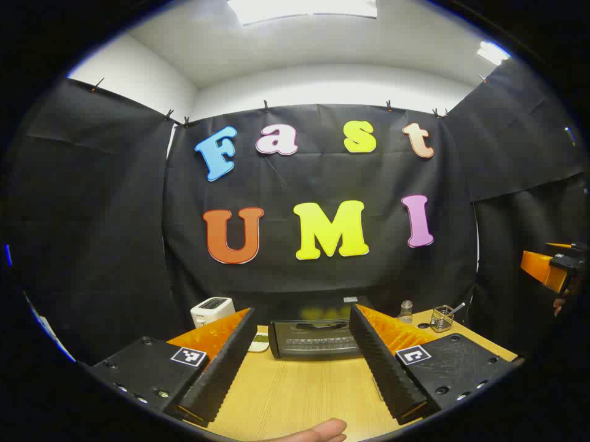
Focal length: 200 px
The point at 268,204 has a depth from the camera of 931 millimetres.
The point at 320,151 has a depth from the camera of 962 millimetres.
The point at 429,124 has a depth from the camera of 891 millimetres.
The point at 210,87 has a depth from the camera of 1186 millimetres.
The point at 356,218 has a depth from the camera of 888 millimetres.
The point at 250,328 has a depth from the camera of 121 millimetres.
